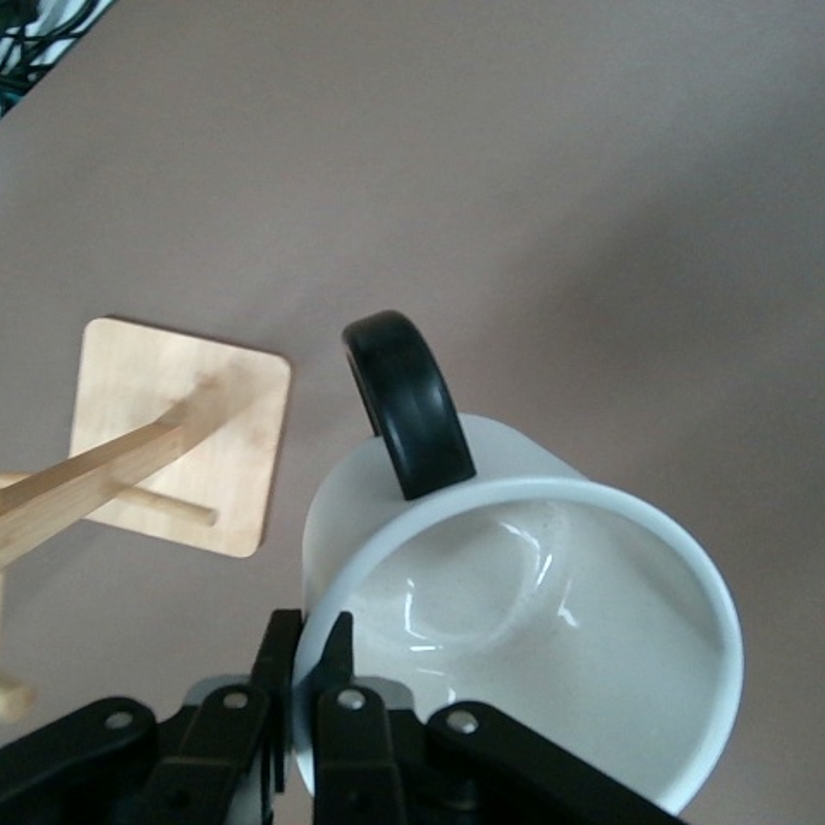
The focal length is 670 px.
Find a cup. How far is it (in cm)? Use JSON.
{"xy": [504, 580], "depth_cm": 20.7}
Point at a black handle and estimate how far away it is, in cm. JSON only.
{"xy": [401, 382], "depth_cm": 12.9}
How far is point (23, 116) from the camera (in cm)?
49.0
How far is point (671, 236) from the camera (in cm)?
44.7
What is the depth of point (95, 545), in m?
0.546
